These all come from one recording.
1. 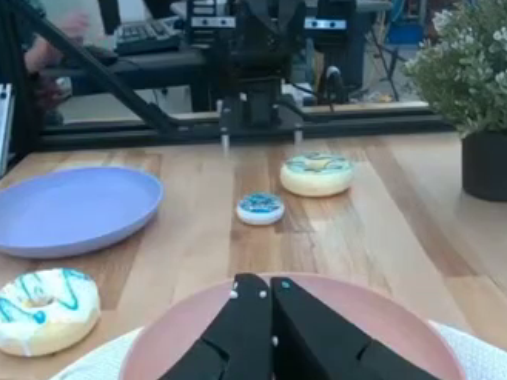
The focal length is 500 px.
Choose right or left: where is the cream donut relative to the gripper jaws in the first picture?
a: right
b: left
b
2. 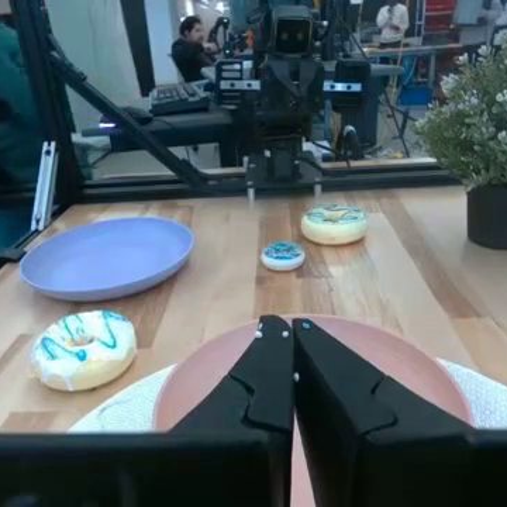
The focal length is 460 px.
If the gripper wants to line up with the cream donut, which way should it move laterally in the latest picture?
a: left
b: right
a
